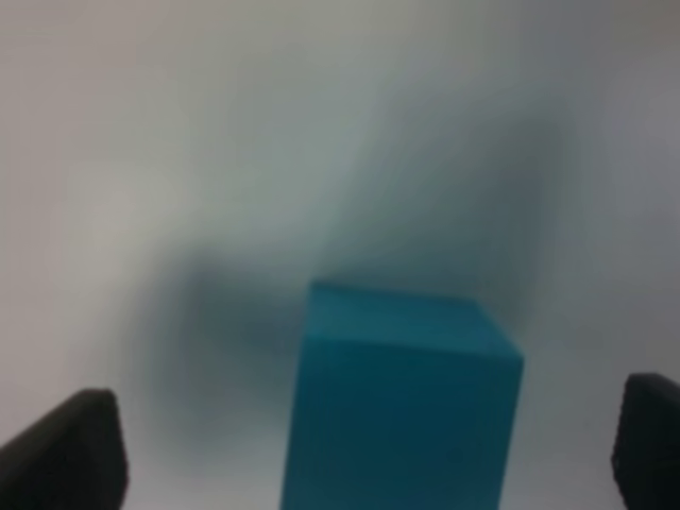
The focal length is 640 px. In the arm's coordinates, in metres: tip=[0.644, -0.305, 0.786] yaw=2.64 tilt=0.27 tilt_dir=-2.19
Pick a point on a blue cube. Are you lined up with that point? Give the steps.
Blue cube: pixel (398, 403)
Spot straight below the gripper: (362, 423)
Error right in the picture ≈ 0.005 m
Error up in the picture ≈ 0.008 m
Picture right, in the arm's axes = (cos(yaw), sin(yaw)) = (cos(2.64), sin(2.64)) = (-0.877, 0.481)
Picture up, in the arm's axes = (-sin(yaw), cos(yaw)) = (-0.481, -0.877)
Move = error right * picture right + error up * picture up = 0.005 * (-0.877, 0.481) + 0.008 * (-0.481, -0.877) = (-0.008, -0.005) m
Goal = tip + move = (0.644, -0.305) + (-0.008, -0.005) = (0.636, -0.310) m
Distance to move = sqrt((-0.008)^2 + (-0.005)^2) = 0.009 m
Lined up (within 0.02 m)? 0.009 < 0.02, so yes
